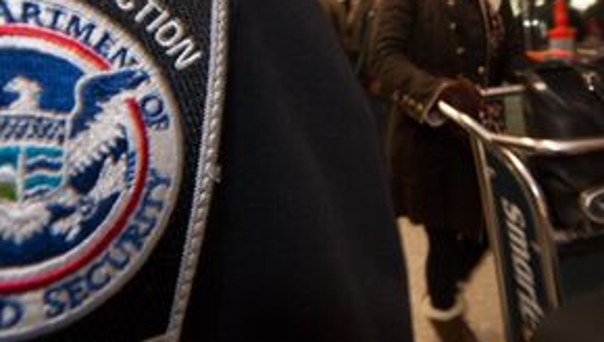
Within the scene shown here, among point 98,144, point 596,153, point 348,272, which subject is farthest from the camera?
point 596,153

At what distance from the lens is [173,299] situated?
0.24m

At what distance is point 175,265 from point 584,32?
16.0ft

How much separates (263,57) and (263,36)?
0.07 ft

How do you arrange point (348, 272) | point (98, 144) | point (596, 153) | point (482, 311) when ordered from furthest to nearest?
point (482, 311)
point (596, 153)
point (348, 272)
point (98, 144)

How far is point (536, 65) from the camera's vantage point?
1.01 m

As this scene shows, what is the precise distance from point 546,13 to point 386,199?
206 inches

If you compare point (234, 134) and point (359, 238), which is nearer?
point (234, 134)

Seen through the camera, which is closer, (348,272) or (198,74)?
(198,74)

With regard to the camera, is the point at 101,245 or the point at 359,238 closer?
the point at 101,245

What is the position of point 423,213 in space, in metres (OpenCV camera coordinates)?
(0.33, 0.11, 1.41)

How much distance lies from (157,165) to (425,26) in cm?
125

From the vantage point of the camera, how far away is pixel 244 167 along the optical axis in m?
0.27

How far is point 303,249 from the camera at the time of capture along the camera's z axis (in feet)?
0.91

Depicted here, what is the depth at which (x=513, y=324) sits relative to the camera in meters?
1.09

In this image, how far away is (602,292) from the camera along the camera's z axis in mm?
672

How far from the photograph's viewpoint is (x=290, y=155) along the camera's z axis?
0.93 ft

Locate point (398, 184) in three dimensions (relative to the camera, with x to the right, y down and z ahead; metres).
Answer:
(0.27, 0.03, 1.46)

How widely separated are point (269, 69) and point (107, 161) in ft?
0.35

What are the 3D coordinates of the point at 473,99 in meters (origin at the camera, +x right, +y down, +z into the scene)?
(0.36, -0.15, 1.09)

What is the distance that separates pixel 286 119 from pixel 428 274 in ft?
4.35

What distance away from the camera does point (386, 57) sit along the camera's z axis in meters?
1.31

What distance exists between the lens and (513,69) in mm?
1400
